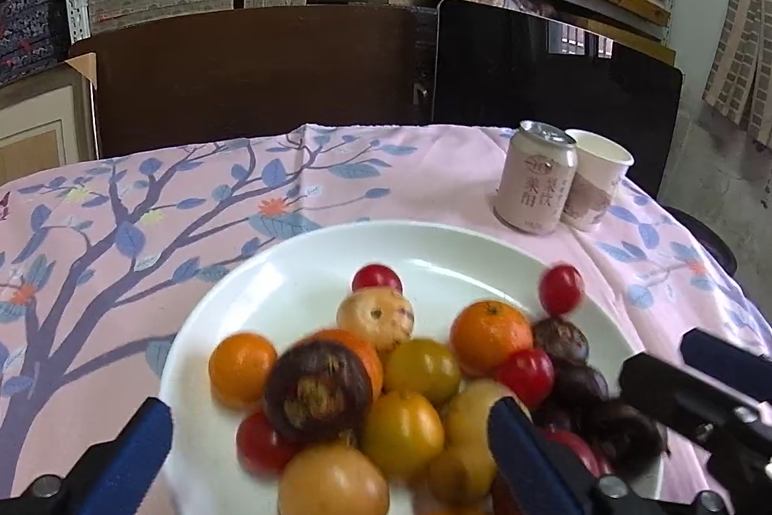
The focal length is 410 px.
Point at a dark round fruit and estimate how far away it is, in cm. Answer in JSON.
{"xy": [318, 388], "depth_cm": 14.3}
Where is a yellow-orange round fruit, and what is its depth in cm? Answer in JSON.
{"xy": [241, 362], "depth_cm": 17.5}
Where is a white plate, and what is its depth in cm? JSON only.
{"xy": [289, 290], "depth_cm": 24.3}
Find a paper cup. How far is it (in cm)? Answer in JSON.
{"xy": [604, 162], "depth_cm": 28.6}
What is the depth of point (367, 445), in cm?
15.4
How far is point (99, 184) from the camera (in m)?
0.381
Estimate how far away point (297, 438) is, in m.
0.147
